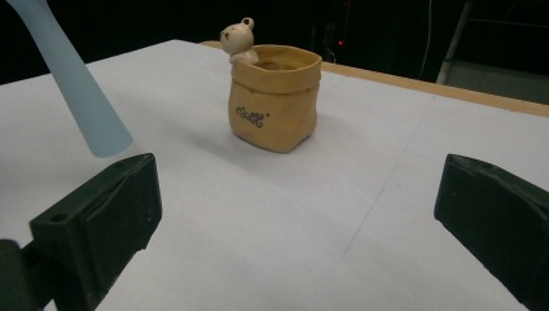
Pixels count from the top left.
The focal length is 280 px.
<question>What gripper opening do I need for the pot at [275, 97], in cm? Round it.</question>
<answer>8 cm</answer>
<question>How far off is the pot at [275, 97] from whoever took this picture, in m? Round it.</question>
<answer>0.23 m</answer>
